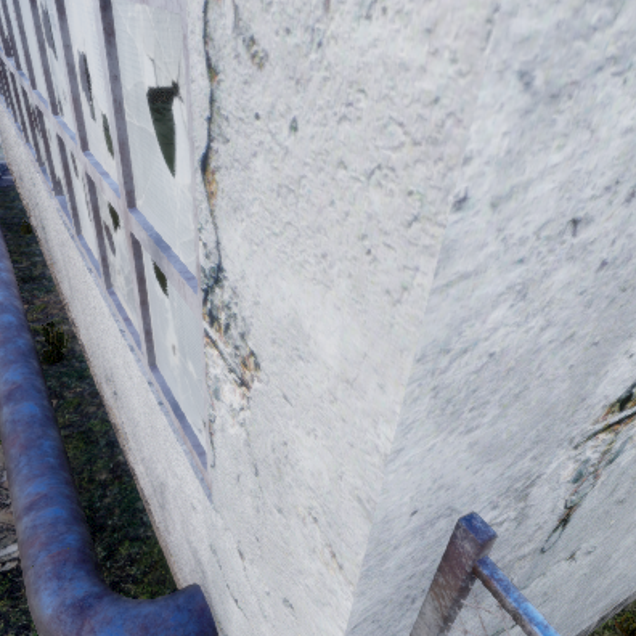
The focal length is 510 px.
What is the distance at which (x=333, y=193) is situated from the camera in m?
1.16

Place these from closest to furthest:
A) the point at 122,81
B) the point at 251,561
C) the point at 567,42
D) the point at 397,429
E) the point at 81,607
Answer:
the point at 567,42 → the point at 397,429 → the point at 251,561 → the point at 122,81 → the point at 81,607

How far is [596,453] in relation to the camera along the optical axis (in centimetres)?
200

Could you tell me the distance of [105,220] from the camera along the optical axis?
435 cm

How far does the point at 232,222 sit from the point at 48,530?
149 inches

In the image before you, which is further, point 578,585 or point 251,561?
point 578,585

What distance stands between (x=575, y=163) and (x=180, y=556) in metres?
4.47

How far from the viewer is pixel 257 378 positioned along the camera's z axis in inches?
70.2

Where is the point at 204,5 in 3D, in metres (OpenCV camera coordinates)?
(-0.32, -0.86, 1.51)

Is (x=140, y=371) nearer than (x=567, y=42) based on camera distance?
No

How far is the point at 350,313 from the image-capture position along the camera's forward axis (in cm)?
119

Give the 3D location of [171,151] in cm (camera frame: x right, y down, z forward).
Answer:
(-212, -233, 748)

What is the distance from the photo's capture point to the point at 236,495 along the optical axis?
2.35 m

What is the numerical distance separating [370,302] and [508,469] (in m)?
0.86

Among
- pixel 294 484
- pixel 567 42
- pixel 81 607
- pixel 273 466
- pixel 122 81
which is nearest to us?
pixel 567 42

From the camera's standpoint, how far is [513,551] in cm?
212

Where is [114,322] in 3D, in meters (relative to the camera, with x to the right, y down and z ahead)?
(-1.78, 0.05, 4.40)

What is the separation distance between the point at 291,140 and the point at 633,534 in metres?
3.47

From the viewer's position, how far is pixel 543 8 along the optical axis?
78cm

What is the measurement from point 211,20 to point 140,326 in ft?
8.23

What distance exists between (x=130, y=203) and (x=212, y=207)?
1549 mm

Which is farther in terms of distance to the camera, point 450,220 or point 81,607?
point 81,607

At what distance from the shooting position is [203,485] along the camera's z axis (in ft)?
9.74
